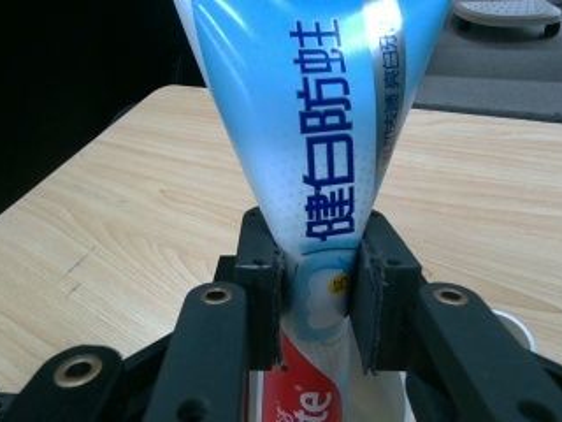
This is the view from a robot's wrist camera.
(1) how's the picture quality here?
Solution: it's a bit soft and grainy, but bright enough to make out the main things.
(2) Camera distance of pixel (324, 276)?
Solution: 0.08 m
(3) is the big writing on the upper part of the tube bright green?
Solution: no, the big writing there is dark blue.
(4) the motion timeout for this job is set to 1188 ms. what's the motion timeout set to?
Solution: it's set to 1188 ms.
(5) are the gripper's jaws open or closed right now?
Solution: closed on a tube
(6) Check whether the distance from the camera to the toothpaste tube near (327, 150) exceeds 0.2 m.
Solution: no
